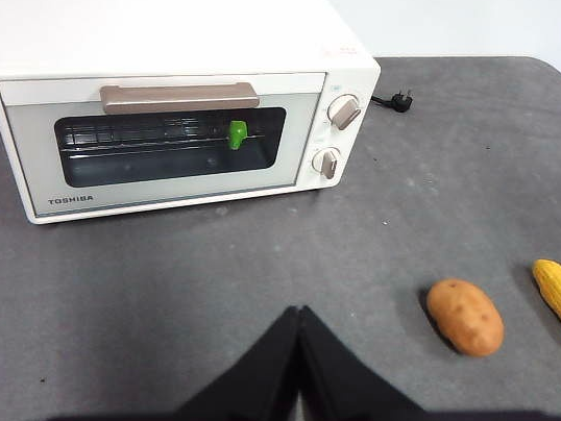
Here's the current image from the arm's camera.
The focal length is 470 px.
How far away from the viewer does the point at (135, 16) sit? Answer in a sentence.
I'd say 46.9 cm.

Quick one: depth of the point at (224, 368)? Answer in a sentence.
Its depth is about 45.8 cm.

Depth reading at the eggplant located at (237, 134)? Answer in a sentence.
The camera is 50.9 cm from the eggplant located at (237, 134).

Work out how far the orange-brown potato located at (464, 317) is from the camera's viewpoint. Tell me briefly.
48.7 cm, roughly.

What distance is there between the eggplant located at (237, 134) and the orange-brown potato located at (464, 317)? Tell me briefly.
30.7 cm

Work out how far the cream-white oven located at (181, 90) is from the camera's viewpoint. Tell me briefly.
42.5 cm or so.

